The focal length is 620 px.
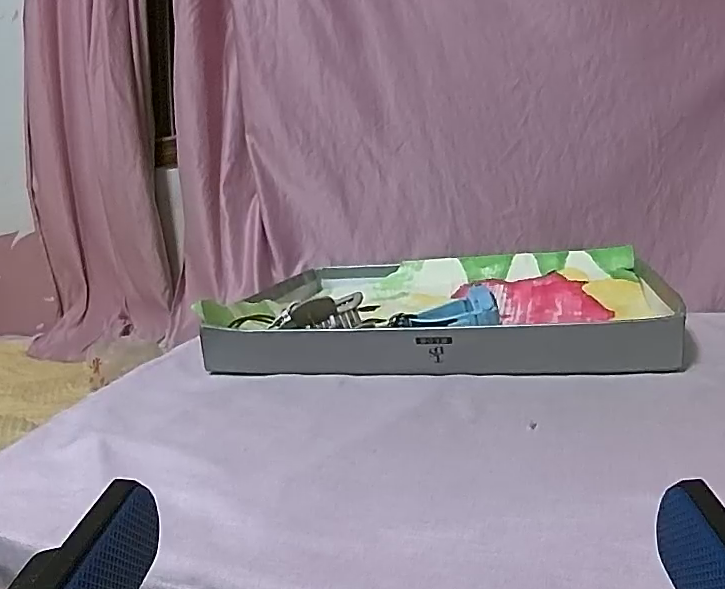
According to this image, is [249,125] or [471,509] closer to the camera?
[471,509]

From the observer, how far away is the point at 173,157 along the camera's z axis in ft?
5.271

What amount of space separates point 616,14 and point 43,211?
1738 mm

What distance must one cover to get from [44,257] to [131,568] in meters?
2.082

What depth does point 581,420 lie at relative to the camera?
0.307m

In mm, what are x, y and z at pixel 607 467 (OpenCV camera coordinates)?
(110, 78, 255)

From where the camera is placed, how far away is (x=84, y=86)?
1607mm

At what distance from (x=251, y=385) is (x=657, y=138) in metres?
1.032

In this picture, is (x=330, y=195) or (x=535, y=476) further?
(x=330, y=195)

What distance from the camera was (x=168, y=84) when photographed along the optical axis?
156.7 centimetres

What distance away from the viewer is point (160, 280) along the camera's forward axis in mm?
1664

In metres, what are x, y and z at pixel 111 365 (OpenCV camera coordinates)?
(-0.615, 0.169, 1.411)

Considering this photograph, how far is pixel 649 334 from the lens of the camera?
0.353 metres

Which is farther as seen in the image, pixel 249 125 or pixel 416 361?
pixel 249 125

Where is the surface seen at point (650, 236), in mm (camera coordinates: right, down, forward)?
(574, -119, 1133)

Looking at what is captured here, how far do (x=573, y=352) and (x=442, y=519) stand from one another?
176mm

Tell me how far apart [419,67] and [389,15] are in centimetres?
13.9

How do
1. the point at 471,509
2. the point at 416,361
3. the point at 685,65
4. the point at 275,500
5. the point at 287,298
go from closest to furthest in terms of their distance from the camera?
the point at 471,509
the point at 275,500
the point at 416,361
the point at 287,298
the point at 685,65

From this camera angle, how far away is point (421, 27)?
1.216m

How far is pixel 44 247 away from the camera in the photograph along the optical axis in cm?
185.5

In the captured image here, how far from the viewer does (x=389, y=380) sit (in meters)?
0.398

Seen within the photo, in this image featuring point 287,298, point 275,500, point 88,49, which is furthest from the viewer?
point 88,49

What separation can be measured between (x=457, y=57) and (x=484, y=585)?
3.895 ft
